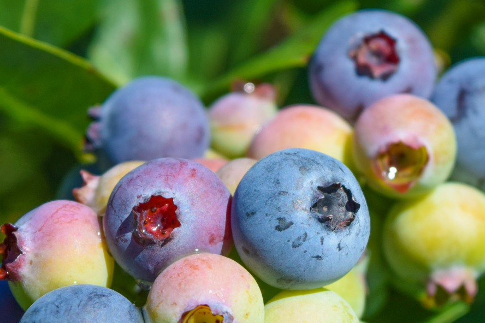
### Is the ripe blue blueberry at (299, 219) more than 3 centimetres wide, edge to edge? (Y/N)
N

